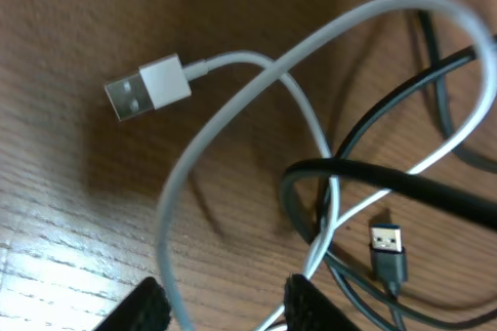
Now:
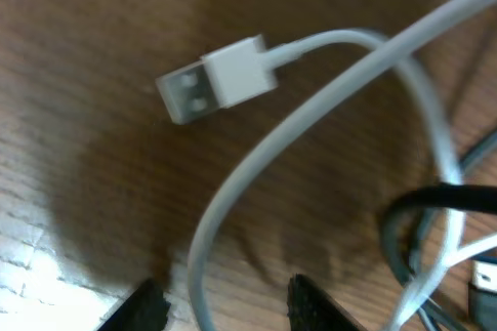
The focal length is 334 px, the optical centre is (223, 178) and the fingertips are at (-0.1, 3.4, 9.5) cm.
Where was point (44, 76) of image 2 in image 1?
[18, 93]
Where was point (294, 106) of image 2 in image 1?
[213, 112]
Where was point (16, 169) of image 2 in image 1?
out of view
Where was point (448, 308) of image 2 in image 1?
[357, 269]
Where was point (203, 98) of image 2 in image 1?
[138, 102]
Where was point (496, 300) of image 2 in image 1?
[388, 257]
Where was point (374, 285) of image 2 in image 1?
[293, 250]
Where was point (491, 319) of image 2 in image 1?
[387, 273]
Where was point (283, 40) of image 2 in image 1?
[197, 58]
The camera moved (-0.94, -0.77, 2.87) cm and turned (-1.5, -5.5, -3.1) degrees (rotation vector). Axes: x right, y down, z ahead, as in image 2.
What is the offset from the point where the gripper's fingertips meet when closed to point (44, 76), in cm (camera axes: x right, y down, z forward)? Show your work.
Match in image 1: (18, 93)
Lens distortion: small
Without the rotation = (18, 93) rotated by (1.5, 5.5, 3.1) degrees = (63, 79)
Disparity in x = 63 - 44 = 19 px
Pixels from centre = 63 - 223 = -160 px
Depth = (focal length * move right - pixels from centre * move ahead) / disparity = (334 * (-0.94) - (-160) * 2.87) / 19 = (-313.96 - (-459.2)) / 19 = 145.24 / 19 = 7.6 cm
Right of the camera = (x - centre x) * depth / focal length = (44 - 223) * 7.6 / 334 = -4.1 cm
Down from the camera = (y - centre y) * depth / focal length = (76 - 178) * 7.6 / 334 = -2.3 cm
From the fingertips = (right, down, depth) - fingertips = (-4.1, -2.3, 7.6) - (-0.1, 3.4, 9.5) = (-4.0, -5.7, -1.9) cm
Between the fingers? no
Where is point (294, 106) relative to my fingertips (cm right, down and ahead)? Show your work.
Match in image 1: (213, 112)
Lens distortion: small
Without the rotation = (213, 112) rotated by (1.5, 5.5, 3.1) degrees = (249, 103)
Disparity in x = 249 - 294 = -45 px
Pixels from centre = 249 - 223 = 26 px
Depth = (focal length * move right - pixels from centre * move ahead) / disparity = (334 * (-0.94) - 26 * 2.87) / (-45) = (-313.96 - 74.62) / (-45) = -388.58 / (-45) = 8.6 cm
Right of the camera = (x - centre x) * depth / focal length = (294 - 223) * 8.6 / 334 = 1.8 cm
Down from the camera = (y - centre y) * depth / focal length = (106 - 178) * 8.6 / 334 = -1.9 cm
From the fingertips = (right, down, depth) - fingertips = (1.8, -1.9, 8.6) - (-0.1, 3.4, 9.5) = (1.9, -5.3, -0.9) cm
Between the fingers? no
